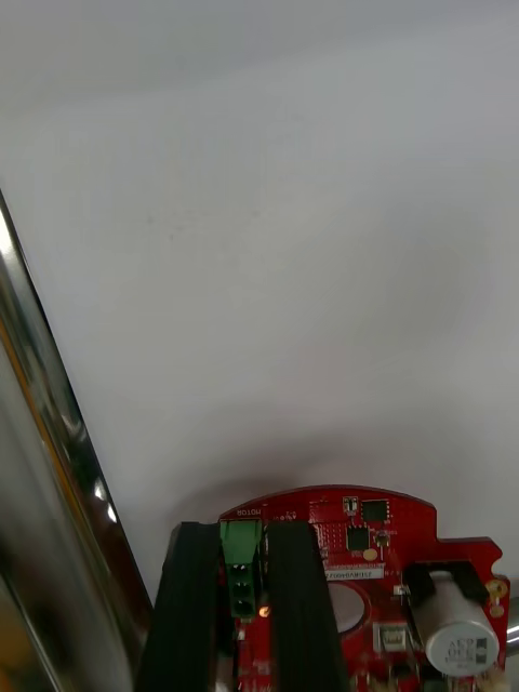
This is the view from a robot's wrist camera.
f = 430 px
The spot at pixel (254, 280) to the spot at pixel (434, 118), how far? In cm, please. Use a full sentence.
Measured in 3D, the distance from the spot at pixel (254, 280) to the spot at pixel (434, 118) is 6.3 centimetres.
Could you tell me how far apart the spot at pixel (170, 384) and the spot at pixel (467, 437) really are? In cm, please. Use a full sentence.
As the crow flies, the spot at pixel (170, 384) to the spot at pixel (467, 437) is 9.4 centimetres.
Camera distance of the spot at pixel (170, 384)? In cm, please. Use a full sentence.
Seen from the camera, the spot at pixel (170, 384) lies at a depth of 11.8 centimetres.
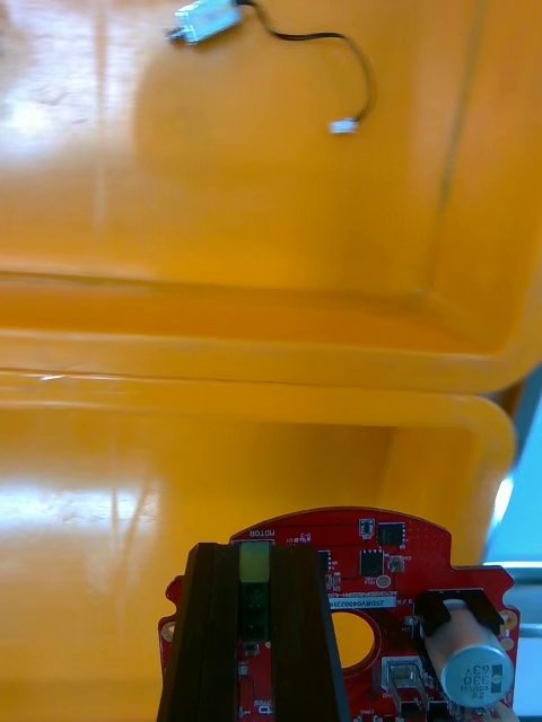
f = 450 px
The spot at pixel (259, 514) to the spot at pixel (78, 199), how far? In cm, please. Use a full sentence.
Measured in 3D, the distance from the spot at pixel (259, 514) to the spot at pixel (78, 199) is 18.7 centimetres.
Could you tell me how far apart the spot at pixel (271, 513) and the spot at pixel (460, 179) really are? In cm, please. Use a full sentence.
As the crow flies, the spot at pixel (271, 513) to the spot at pixel (460, 179) is 19.5 centimetres.
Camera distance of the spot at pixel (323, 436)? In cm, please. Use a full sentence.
Seen from the camera, the spot at pixel (323, 436) lies at a depth of 23.8 centimetres.
